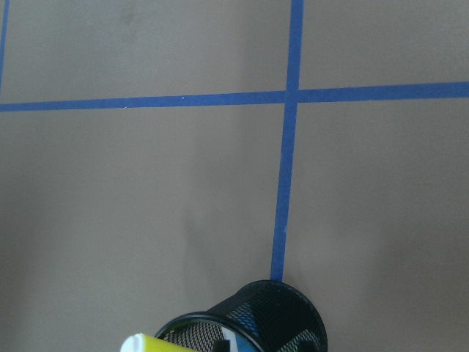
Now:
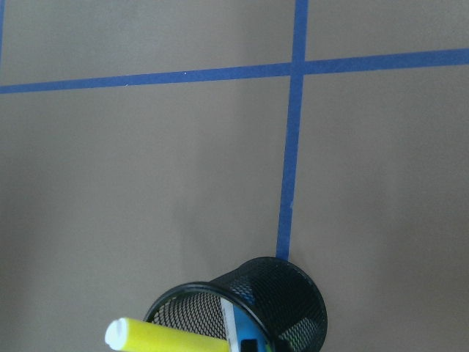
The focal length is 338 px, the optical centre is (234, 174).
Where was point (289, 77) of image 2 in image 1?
[283, 104]
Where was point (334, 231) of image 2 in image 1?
[327, 256]
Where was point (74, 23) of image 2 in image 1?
[75, 45]
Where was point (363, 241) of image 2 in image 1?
[355, 266]
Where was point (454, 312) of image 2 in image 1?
[443, 337]
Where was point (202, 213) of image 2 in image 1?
[198, 234]
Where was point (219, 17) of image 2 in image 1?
[216, 44]
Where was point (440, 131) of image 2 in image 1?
[429, 161]
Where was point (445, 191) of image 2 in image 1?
[433, 220]
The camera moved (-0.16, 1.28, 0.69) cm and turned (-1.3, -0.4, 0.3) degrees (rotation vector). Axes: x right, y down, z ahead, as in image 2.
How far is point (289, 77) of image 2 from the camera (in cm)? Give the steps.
In image 1: (283, 104)
Lens distortion: small
Without the rotation = (283, 104) rotated by (1.3, 0.4, -0.3) degrees = (285, 96)
Shift in y = 96 - 77 = 19 px
Pixels from centre = 96 - 174 = -78 px
Depth = (focal length * move down - pixels from centre * move ahead) / shift = (338 * 1.28 - (-78) * 0.69) / 19 = (432.64 - (-53.82)) / 19 = 486.46 / 19 = 25.6 cm
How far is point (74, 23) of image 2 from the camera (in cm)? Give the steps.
In image 1: (75, 45)
Lens distortion: small
Without the rotation = (75, 45) rotated by (1.3, 0.4, -0.3) degrees = (76, 37)
Shift in y = 37 - 23 = 14 px
Pixels from centre = 37 - 174 = -137 px
Depth = (focal length * move down - pixels from centre * move ahead) / shift = (338 * 1.28 - (-137) * 0.69) / 14 = (432.64 - (-94.53)) / 14 = 527.17 / 14 = 37.7 cm
